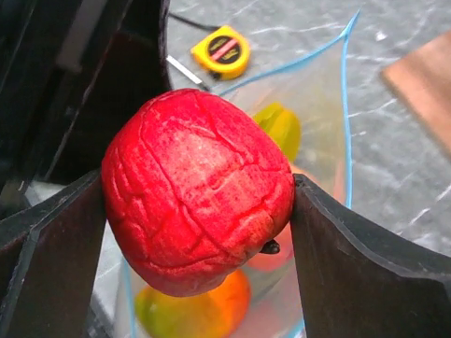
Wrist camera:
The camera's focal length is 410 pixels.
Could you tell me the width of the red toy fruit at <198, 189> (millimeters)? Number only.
58
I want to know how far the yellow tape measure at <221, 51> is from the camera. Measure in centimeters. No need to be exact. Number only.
46
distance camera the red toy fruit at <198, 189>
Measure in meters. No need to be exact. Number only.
0.11
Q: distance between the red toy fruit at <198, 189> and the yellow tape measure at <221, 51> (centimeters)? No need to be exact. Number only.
36
